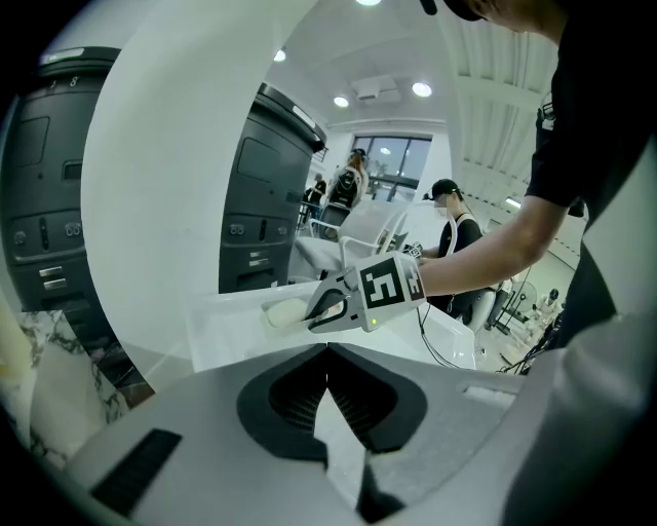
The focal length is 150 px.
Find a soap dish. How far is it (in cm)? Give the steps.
Pixel: (287, 311)
Opposite edges: (265, 319), (305, 311)
Span in the image = sqrt((305 - 265)^2 + (319 - 311)^2) = 41 px
Actual span ≈ 7.5 cm
Depth = focal length * actual span / span in the image = 150 * 7.5 / 41 = 27.4 cm
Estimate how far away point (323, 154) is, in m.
6.149
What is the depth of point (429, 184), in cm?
400.5
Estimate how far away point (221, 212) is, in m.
0.200
